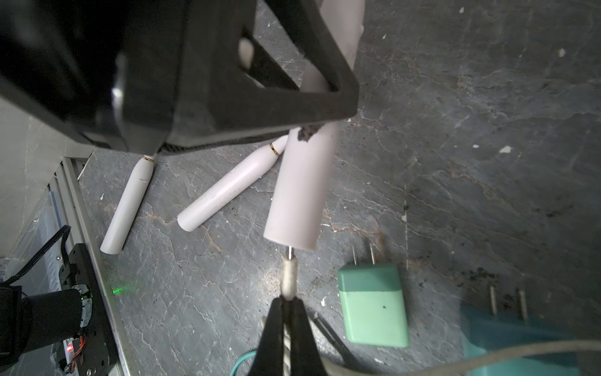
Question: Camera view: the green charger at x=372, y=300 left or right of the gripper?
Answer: right

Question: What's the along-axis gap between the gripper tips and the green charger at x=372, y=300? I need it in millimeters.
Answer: 33

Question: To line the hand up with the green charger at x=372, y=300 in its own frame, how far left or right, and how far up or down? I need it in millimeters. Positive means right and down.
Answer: 55, 38

